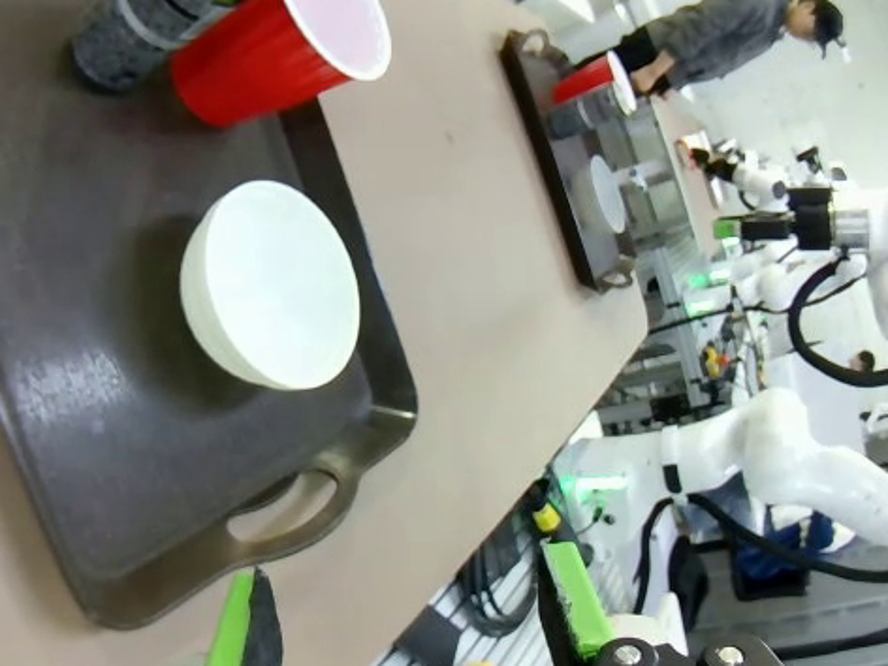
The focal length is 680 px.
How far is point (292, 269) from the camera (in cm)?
36.6
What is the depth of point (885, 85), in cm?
297.7
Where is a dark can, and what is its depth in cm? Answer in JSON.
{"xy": [160, 2], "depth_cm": 28.2}
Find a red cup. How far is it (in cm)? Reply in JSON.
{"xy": [268, 38], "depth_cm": 34.1}
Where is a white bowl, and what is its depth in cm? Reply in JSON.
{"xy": [268, 281], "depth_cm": 34.9}
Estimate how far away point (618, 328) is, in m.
1.131
